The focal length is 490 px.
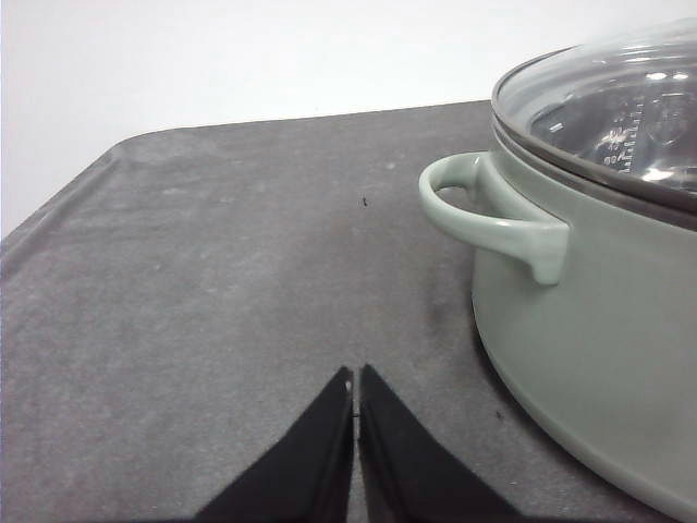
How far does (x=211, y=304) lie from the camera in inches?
14.28

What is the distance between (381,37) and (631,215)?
0.607 meters

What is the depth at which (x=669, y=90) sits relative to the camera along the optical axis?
290 mm

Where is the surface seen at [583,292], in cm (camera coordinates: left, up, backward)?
(-7.5, -1.1, -16.9)

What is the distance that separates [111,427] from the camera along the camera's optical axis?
275mm

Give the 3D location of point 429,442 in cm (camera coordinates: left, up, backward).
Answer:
(-1.2, -3.3, -8.9)

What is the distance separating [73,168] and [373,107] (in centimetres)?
46.3

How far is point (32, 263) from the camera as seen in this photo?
0.438 metres

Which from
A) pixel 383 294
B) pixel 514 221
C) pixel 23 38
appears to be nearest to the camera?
pixel 514 221

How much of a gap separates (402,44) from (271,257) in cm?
42.1

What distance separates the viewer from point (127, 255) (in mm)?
435

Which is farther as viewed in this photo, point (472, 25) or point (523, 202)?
point (472, 25)

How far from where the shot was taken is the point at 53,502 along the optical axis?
238 mm

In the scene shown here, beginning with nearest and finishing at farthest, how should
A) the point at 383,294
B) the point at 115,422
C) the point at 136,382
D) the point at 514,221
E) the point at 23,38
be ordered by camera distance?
the point at 514,221
the point at 115,422
the point at 136,382
the point at 383,294
the point at 23,38

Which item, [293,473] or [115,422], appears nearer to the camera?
[293,473]

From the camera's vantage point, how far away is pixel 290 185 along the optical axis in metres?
0.533

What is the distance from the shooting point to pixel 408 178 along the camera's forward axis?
1.709 feet

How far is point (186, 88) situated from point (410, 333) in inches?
22.10

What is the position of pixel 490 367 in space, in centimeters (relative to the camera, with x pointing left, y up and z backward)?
(-7.4, -6.2, -28.7)

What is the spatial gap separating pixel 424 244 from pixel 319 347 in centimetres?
13.8

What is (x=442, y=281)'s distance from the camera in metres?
0.360

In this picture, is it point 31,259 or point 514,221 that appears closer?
point 514,221
